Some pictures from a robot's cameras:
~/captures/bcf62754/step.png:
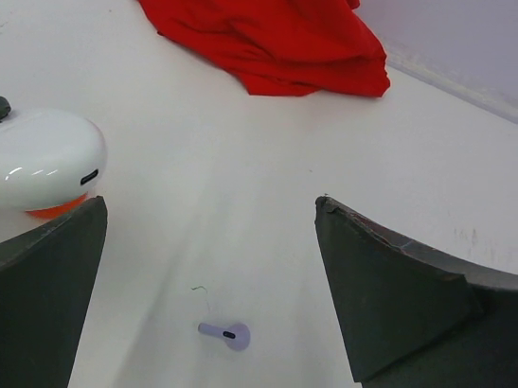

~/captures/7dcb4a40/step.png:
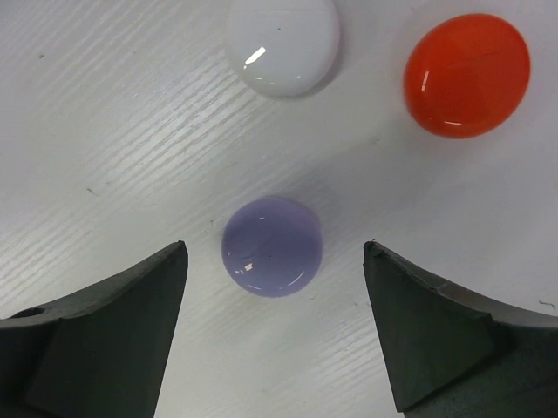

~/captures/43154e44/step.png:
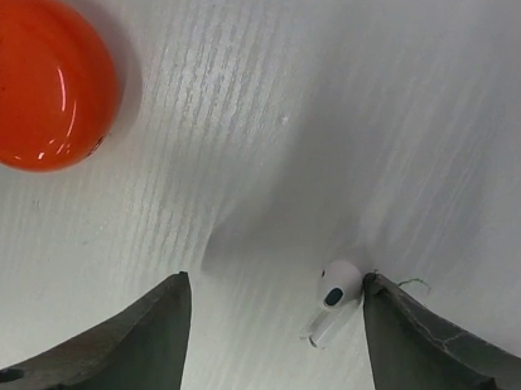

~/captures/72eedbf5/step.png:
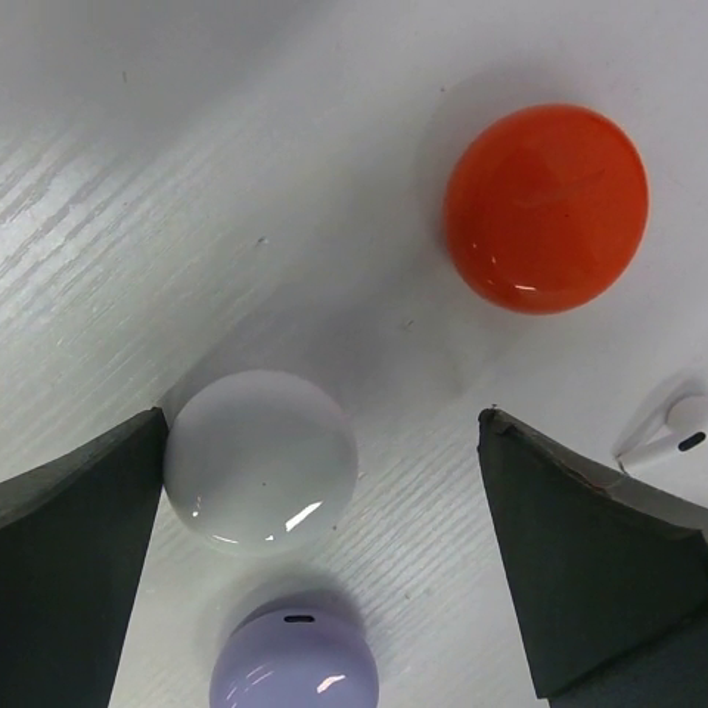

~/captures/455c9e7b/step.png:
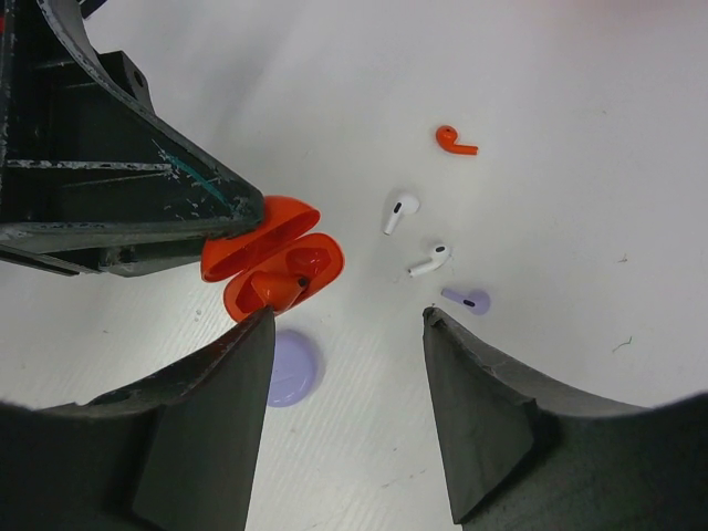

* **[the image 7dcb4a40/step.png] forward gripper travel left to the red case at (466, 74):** 4 cm
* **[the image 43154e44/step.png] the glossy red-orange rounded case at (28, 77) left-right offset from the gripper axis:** 6 cm to the left
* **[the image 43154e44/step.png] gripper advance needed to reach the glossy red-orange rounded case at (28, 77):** 3 cm
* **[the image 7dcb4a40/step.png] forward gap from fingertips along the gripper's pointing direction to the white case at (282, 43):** 6 cm
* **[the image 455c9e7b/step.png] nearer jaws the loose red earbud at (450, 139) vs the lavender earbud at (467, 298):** the lavender earbud
